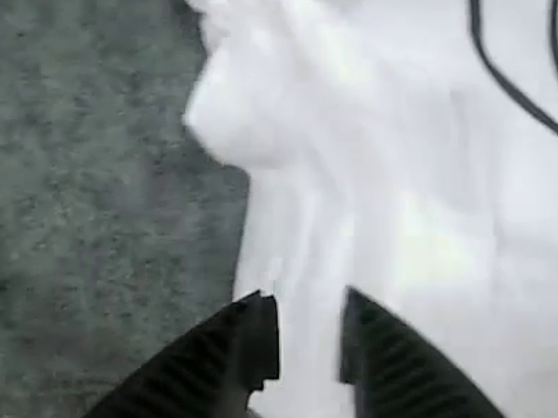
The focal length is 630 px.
Estimate how far from the lens the point at 340,258 is. Reply in plain English. Answer: The camera is 19.4 centimetres from the point at 340,258.
Camera-to-point at 479,44 range? Reply in plain English. Answer: About 17.5 centimetres.
How far does the point at 412,82 sit from the point at 442,192? Reply in plain English. Answer: It's about 3.4 centimetres.
So how far away from us is the point at 239,87 in this picture? Reply in plain English. Answer: I'd estimate 18.8 centimetres.
distance camera the point at 370,44
Reply in plain English. Answer: The point at 370,44 sits about 17.9 centimetres away.
How far from the camera would you say the point at 412,82 is? Reply in plain English. Answer: It's about 18.2 centimetres away.
